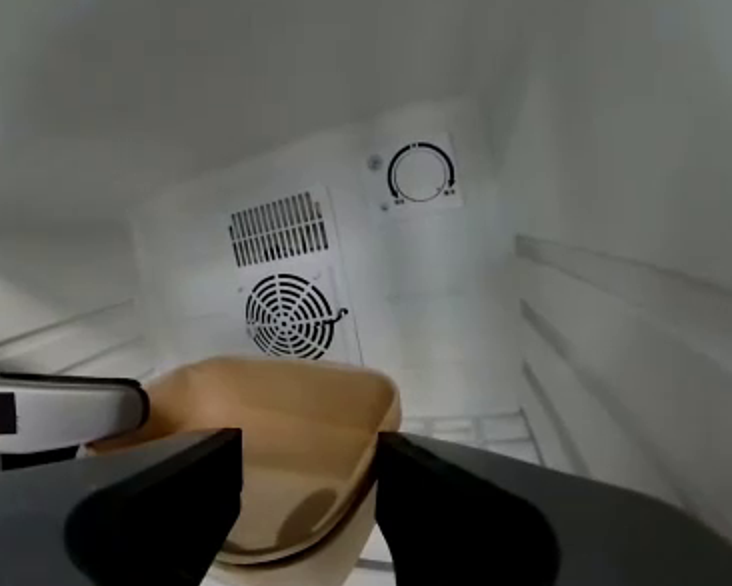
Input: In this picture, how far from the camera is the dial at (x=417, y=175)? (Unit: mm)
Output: 205
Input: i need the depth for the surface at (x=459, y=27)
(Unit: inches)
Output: 4.3
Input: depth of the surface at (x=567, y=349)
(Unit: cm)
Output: 12.9
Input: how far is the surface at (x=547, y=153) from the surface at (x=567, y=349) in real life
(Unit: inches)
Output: 3.3
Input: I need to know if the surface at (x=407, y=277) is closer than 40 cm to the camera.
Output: yes
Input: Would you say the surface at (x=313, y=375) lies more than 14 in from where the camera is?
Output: no
